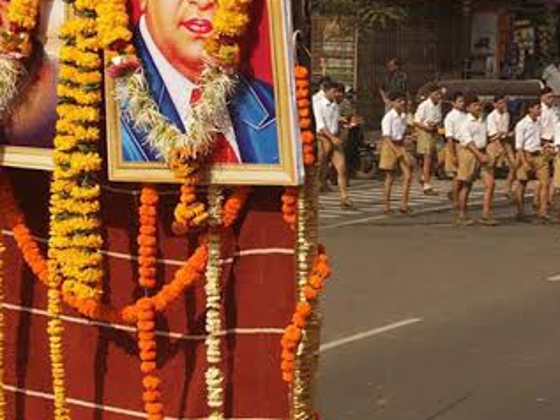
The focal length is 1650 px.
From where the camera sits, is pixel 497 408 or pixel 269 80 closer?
pixel 269 80

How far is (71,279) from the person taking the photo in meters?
7.02

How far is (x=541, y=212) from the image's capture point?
2293 cm

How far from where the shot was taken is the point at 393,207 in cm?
2414

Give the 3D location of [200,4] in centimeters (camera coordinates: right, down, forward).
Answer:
(-31, -81, 653)

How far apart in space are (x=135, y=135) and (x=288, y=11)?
872mm

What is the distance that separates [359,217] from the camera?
23.0 m

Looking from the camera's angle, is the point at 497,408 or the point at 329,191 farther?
the point at 329,191

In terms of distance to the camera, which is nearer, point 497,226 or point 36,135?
point 36,135

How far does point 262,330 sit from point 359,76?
2756 centimetres

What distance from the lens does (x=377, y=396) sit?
1219 cm

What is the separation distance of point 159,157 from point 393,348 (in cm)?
751

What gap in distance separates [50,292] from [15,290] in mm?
346

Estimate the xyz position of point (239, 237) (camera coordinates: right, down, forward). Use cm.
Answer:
(-16, 11, 674)

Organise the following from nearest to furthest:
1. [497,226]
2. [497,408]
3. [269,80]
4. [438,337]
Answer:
[269,80]
[497,408]
[438,337]
[497,226]

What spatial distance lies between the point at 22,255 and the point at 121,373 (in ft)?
2.45

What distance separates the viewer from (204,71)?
6466 millimetres

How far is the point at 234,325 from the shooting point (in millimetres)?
6784

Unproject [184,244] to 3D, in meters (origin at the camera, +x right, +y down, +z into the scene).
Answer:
(-0.39, 0.14, 6.85)

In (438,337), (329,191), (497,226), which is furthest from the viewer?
(329,191)

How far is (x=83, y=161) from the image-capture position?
686cm

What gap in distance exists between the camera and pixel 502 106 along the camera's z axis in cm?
2418

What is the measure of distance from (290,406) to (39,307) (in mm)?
1419
